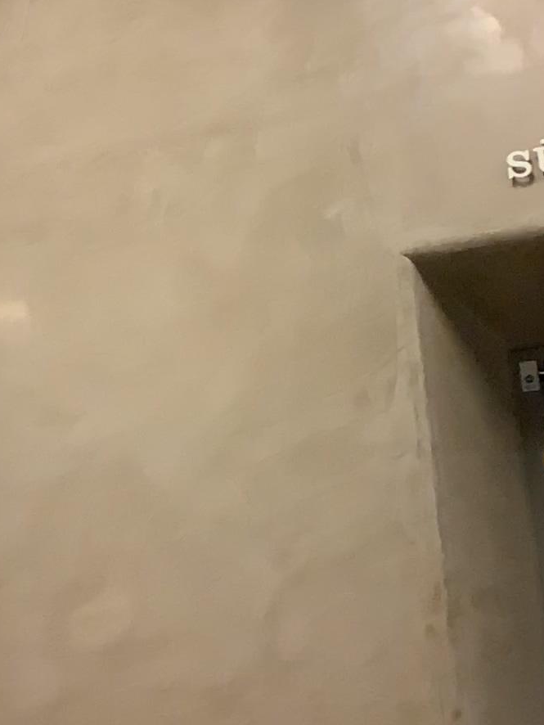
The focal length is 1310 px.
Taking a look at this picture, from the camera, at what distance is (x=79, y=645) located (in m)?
3.63

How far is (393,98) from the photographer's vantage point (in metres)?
3.60

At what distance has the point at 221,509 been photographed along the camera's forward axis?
3567 mm

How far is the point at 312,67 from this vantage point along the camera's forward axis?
12.1 ft

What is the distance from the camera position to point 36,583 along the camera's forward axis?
3.71 m

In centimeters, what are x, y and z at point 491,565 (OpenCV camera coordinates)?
(59, 55, 360)

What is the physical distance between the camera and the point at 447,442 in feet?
11.4

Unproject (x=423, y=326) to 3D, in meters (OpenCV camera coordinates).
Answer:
(0.40, -0.10, 3.48)

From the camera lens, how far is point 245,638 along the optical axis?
3477mm

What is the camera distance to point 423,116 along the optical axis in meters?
3.56

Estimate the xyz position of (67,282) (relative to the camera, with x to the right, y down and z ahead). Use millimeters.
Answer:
(-606, -237, 3849)

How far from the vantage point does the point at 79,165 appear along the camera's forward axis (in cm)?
390
